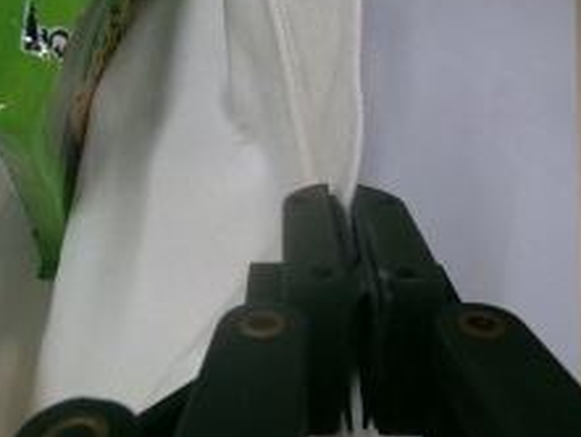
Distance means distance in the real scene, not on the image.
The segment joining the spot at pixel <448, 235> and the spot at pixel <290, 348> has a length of 19.9 cm.
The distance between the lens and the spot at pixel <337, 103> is 12.7 cm.
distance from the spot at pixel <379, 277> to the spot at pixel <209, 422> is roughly 3.4 cm
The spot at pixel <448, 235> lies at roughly 25.4 cm from the camera.
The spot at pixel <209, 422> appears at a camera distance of 5.8 cm.
